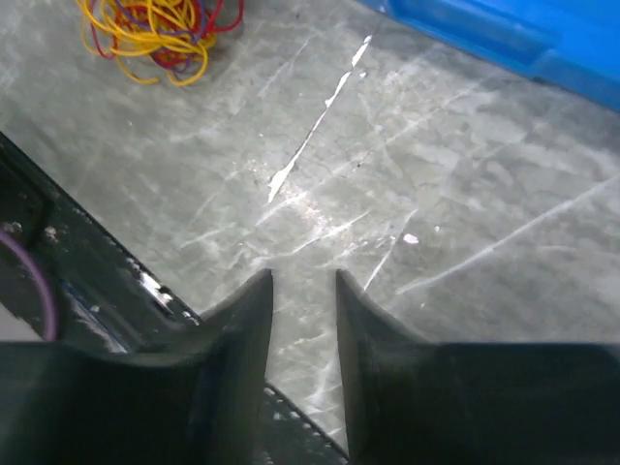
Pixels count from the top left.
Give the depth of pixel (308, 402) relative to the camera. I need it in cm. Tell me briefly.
Along the camera's viewing axis, pixel (308, 402) is 24.6 centimeters out.

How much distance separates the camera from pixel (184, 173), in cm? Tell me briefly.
Looking through the camera, pixel (184, 173) is about 26.3 centimeters away.

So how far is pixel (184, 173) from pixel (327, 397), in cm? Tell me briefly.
The segment joining pixel (184, 173) and pixel (327, 397) has a length of 17.7 centimeters.

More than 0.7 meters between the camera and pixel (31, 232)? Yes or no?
no

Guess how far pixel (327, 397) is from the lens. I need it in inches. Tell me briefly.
From the viewpoint of this photo, pixel (327, 397) is 9.5 inches away.

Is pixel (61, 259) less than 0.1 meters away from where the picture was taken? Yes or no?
no

